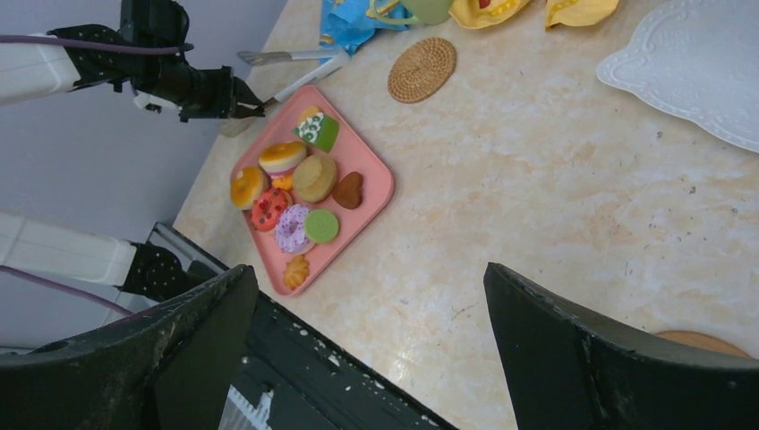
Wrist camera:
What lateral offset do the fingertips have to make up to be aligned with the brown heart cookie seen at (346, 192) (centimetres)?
left by 3.8 cm
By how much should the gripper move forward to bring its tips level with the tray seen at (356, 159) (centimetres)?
31.6 cm
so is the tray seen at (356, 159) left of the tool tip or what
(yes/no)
yes
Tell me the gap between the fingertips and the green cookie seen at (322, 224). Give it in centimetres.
34.4 cm
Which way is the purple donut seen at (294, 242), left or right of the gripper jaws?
left
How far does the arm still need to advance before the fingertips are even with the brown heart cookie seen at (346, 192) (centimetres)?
26.6 cm
